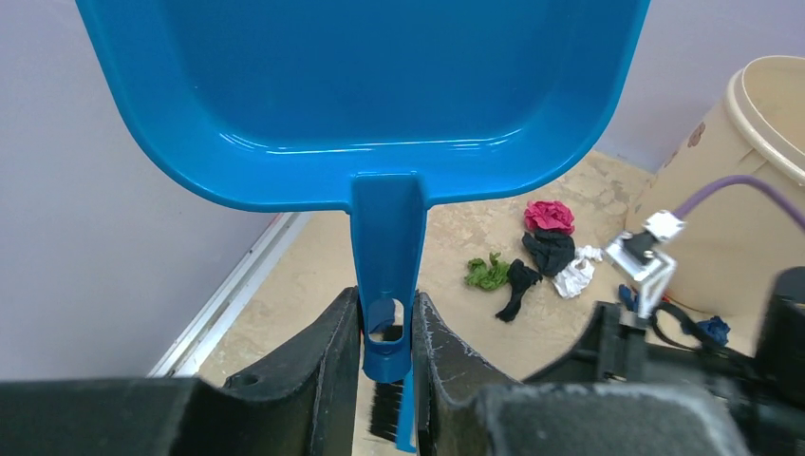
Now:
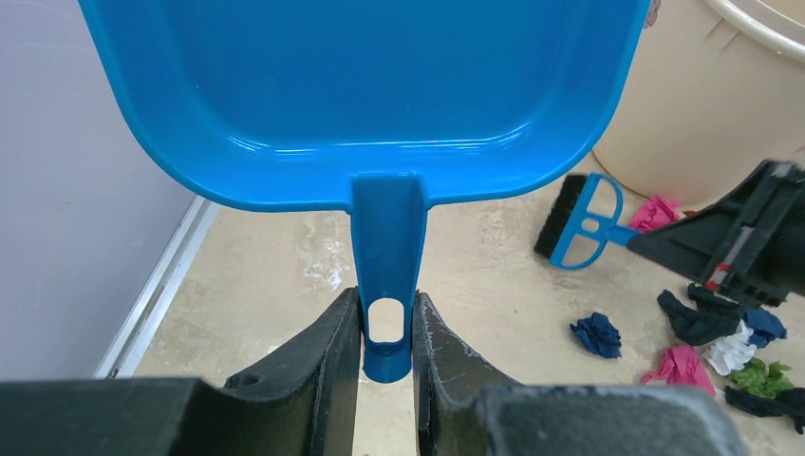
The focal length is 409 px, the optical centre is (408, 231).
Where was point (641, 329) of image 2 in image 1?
hidden
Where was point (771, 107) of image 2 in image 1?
[795, 227]
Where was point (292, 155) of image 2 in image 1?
moved
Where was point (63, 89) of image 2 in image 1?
hidden
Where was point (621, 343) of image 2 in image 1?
hidden
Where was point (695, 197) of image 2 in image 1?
[721, 299]
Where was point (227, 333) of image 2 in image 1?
hidden
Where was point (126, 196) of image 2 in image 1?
[220, 217]
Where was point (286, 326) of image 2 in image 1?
hidden
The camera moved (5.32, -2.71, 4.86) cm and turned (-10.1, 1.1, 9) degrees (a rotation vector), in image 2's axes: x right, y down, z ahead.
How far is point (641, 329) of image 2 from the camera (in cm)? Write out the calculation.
In image 1: hidden, so can't triangulate
Depth ≈ 44.1 cm
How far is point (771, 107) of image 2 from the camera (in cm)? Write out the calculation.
In image 1: (795, 227)
Lens distortion: small
With the camera's turn undone = (795, 227) rotated by (10.1, -1.1, -9) degrees = (781, 94)
Disparity in y = 94 − 107 = -13 px
Pixels from centre = 94 − 231 = -137 px
Depth = (focal length × move down − pixels from centre × move ahead) / disparity = (409 × (-2.71) − (-137) × 4.86) / (-13) = (-1108.39 − (-665.82)) / (-13) = -442.57 / (-13) = 34.0 cm
